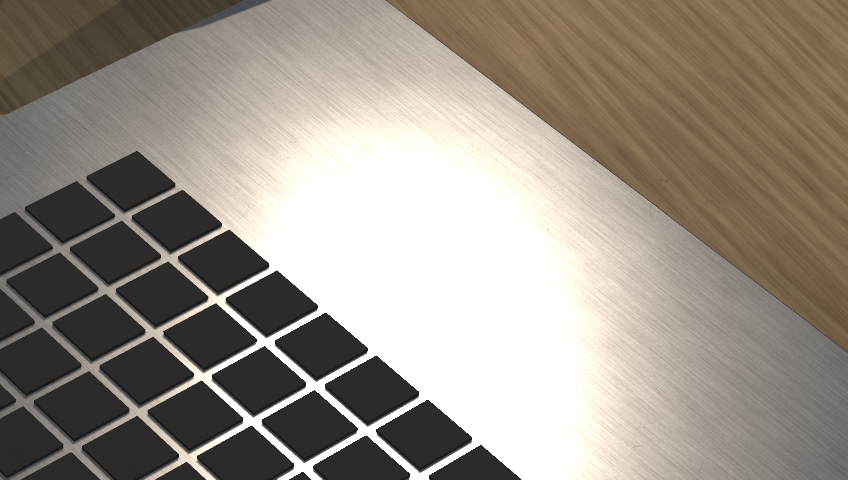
The distance between the lens and the point at (677, 46) is 91 centimetres.
The depth of the point at (500, 263) is 83 centimetres.
The actual distance between the point at (24, 93) and the point at (500, 263) is close to 15 centimetres.
Seen from the camera, the point at (475, 198) lies at a depth of 84 centimetres.
The point at (355, 264) sits 82 centimetres from the camera.
The camera sees the point at (6, 325) at a depth of 80 centimetres.
